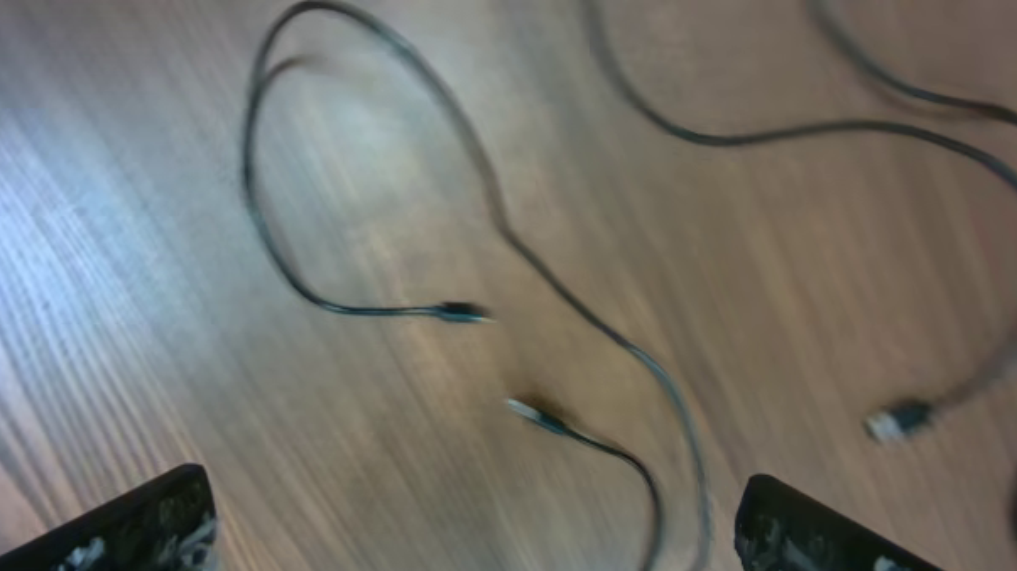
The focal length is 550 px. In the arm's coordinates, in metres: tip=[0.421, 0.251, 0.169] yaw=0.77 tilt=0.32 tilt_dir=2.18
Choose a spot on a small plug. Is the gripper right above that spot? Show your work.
Small plug: at (899, 419)
Going straight down, the gripper lands at: (461, 319)
Gap right in the image ≈ 0.238 m
Gap up in the image ≈ -0.055 m
Image right, in the arm's axes = (cos(yaw), sin(yaw)) = (cos(0.77), sin(0.77)) = (0.718, 0.696)
Image up, in the arm's axes = (-sin(yaw), cos(yaw)) = (-0.696, 0.718)
Move = gap right * image right + gap up * image up = 0.238 * (0.718, 0.696) + (-0.055) * (-0.696, 0.718) = (0.209, 0.126) m
New position = tip + move = (0.421, 0.251) + (0.209, 0.126) = (0.630, 0.377) m
Distance to move = sqrt(0.209^2 + 0.126^2) = 0.244 m
Lined up (within 0.02 m)? 0.244 >= 0.02, so no
